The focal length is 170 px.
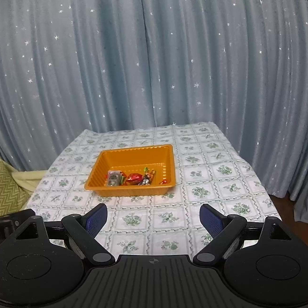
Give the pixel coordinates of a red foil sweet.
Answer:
(135, 178)

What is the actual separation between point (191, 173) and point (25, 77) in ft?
3.631

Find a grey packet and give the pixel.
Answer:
[113, 178]

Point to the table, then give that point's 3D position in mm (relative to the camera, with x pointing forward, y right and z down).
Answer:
(220, 189), at (511, 205, 108)

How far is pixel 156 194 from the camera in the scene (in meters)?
0.527

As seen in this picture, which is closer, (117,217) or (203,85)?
(117,217)

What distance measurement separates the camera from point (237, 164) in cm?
59.9

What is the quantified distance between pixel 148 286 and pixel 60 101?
3.712 ft

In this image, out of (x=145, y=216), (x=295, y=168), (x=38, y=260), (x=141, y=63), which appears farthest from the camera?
(x=295, y=168)

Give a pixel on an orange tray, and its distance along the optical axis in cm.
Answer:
[129,155], 65.9 cm

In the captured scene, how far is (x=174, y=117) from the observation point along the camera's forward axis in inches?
40.36

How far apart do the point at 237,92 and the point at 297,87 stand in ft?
1.630

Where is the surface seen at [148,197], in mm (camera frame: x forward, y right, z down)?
(526, -15, 133)

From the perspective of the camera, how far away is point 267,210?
0.401 m

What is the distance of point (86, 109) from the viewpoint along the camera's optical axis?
3.200 feet

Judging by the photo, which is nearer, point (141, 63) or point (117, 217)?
point (117, 217)

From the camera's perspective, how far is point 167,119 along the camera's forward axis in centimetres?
102.2

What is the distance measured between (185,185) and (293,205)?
1383 millimetres

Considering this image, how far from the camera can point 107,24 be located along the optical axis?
754mm

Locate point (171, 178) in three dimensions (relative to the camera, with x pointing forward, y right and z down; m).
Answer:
(0.495, 0.050, 0.069)

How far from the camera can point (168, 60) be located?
0.860 meters
